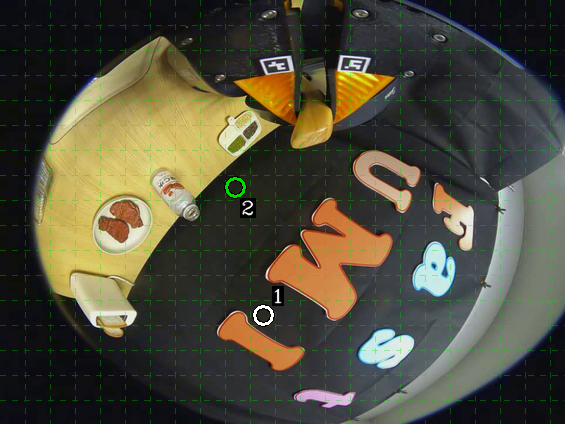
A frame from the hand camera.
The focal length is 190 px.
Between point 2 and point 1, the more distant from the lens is point 2.
